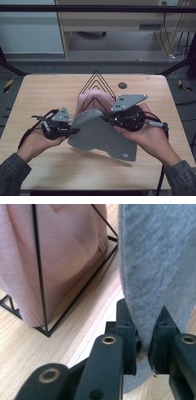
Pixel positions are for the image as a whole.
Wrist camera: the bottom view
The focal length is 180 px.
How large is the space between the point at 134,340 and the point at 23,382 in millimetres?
196

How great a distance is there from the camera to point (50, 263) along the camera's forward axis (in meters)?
0.194

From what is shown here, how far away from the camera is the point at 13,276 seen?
167 mm

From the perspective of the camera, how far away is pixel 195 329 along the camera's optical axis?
0.709 feet

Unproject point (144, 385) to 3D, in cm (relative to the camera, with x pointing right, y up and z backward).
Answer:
(5.3, -9.7, -19.8)

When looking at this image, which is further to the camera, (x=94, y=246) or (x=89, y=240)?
(x=94, y=246)

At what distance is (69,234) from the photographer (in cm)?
19.5

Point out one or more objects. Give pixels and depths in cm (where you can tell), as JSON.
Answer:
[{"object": "pink cloth", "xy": [57, 249], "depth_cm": 19.0}, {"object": "grey cloth", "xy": [175, 261]}, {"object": "wire rack", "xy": [39, 282]}]

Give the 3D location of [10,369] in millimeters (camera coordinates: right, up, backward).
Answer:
(-108, -84, -234)

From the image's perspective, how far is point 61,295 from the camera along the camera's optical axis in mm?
262

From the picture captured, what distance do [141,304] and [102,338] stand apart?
0.024 metres

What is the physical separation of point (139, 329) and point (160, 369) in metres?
0.021

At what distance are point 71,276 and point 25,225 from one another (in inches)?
4.19

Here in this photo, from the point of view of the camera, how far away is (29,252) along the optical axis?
163 mm

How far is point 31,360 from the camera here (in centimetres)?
23.5

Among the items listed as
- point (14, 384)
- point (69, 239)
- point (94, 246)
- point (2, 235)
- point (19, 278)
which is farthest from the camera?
point (94, 246)

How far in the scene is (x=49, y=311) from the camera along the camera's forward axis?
0.807ft

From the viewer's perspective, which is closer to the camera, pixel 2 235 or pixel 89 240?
pixel 2 235
